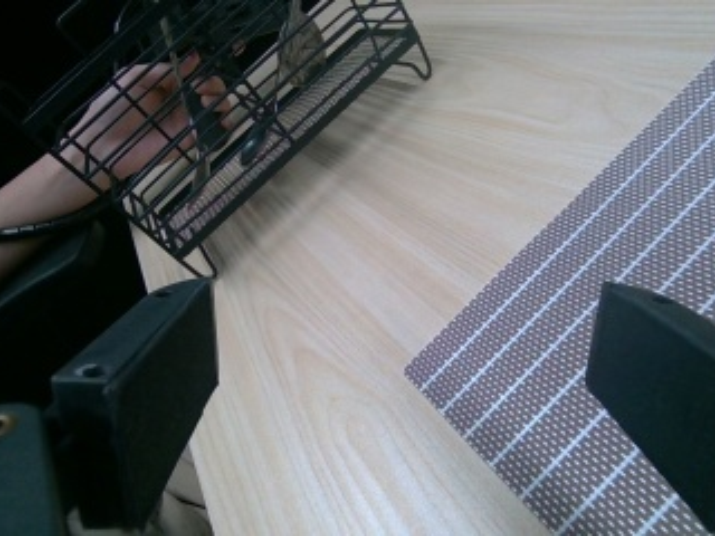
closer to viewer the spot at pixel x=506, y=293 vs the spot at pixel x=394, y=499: the spot at pixel x=394, y=499
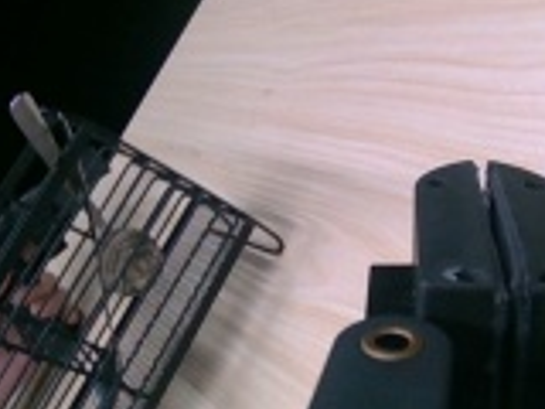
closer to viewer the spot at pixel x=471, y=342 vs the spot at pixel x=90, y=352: the spot at pixel x=471, y=342
